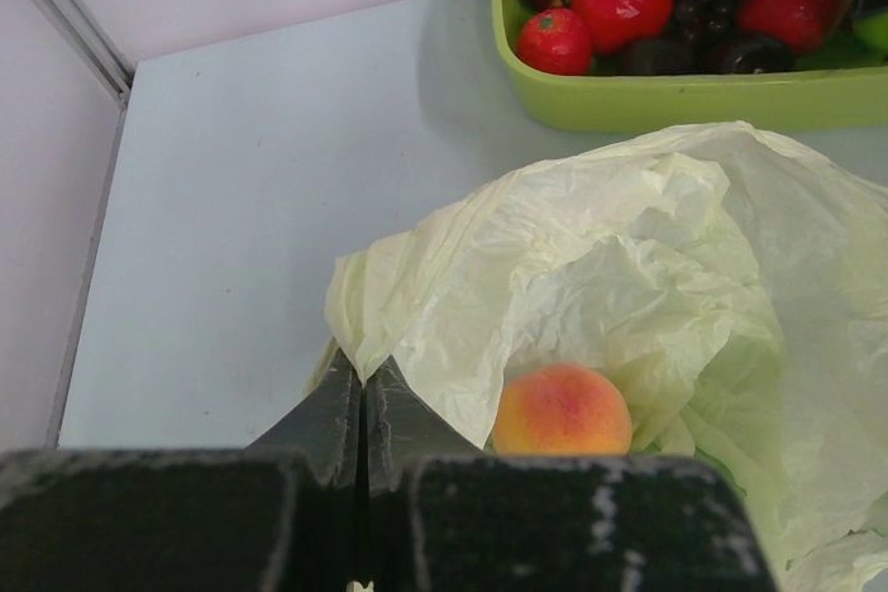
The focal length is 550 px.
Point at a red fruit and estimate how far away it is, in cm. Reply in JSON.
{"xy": [553, 48], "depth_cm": 45.0}
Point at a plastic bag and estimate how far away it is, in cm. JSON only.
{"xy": [676, 259], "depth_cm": 31.3}
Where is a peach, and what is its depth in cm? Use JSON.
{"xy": [561, 415], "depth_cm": 30.0}
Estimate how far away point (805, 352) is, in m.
0.324
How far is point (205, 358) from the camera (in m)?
0.453
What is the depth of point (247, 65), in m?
0.608
